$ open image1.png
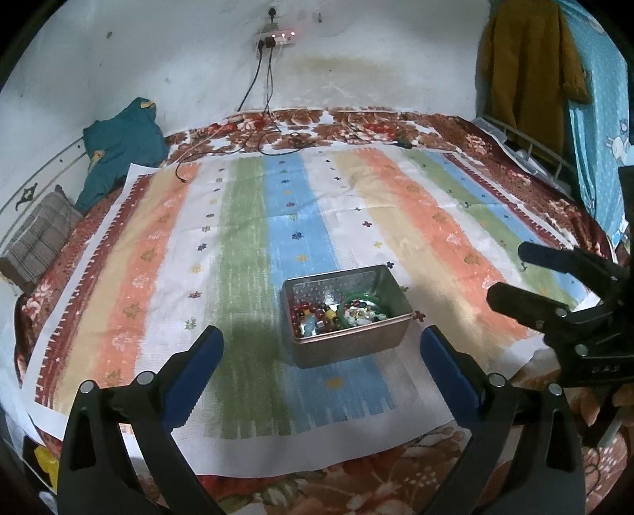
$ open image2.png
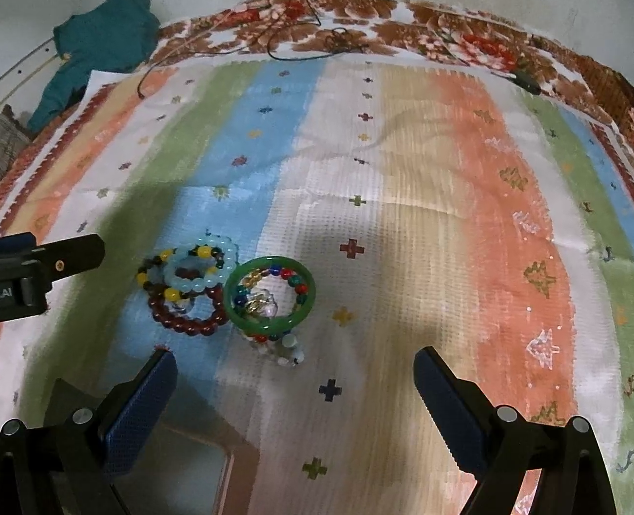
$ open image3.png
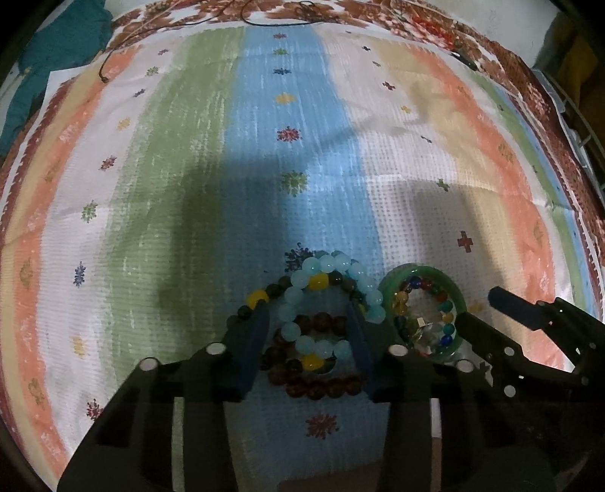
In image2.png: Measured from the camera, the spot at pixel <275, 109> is 390 mm away.
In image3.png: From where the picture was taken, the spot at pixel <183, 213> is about 153 mm away.
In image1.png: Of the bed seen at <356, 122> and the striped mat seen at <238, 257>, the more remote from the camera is the bed.
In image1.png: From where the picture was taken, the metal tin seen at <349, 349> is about 268 mm away.
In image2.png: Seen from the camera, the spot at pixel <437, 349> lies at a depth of 206 mm.
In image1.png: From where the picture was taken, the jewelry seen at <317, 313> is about 330 mm away.
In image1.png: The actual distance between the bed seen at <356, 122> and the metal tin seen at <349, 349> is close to 981 mm.
